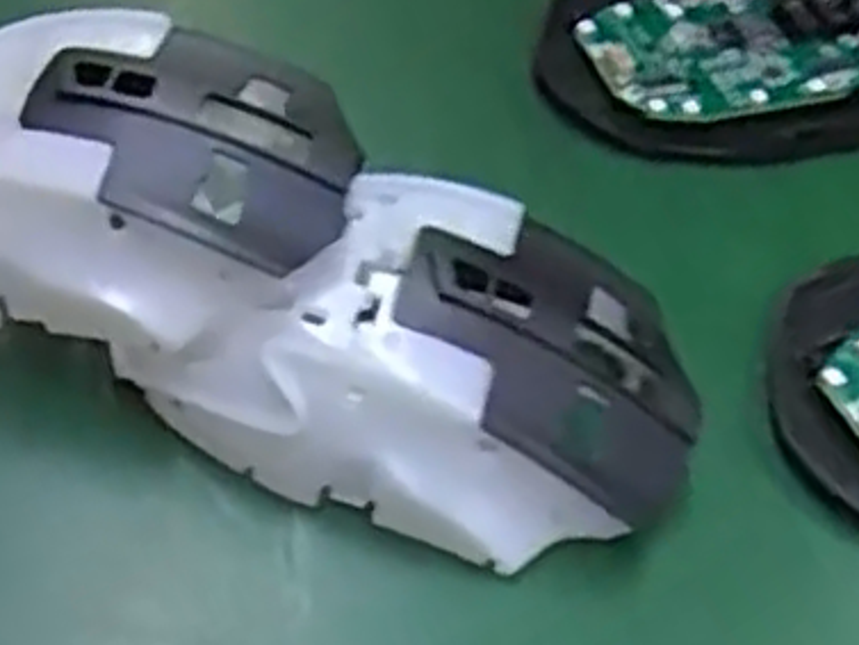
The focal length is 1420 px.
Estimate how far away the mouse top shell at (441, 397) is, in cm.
27.7
